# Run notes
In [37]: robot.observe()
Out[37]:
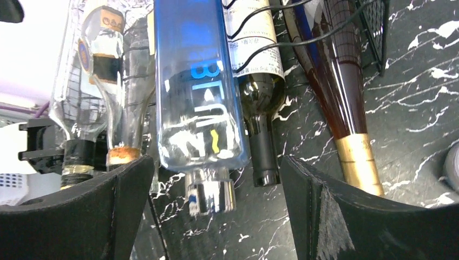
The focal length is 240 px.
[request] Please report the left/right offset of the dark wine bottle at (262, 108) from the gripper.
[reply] Right: 45 millimeters.
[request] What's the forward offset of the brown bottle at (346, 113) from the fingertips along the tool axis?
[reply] Approx. 71 millimeters.
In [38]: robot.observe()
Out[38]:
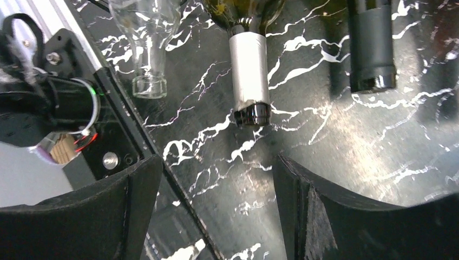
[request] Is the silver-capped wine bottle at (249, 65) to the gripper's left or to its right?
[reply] Right.
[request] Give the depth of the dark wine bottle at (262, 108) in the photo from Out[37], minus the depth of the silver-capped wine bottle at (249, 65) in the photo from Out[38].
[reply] 91 millimeters.
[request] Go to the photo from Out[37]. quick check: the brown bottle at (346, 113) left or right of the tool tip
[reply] Right.
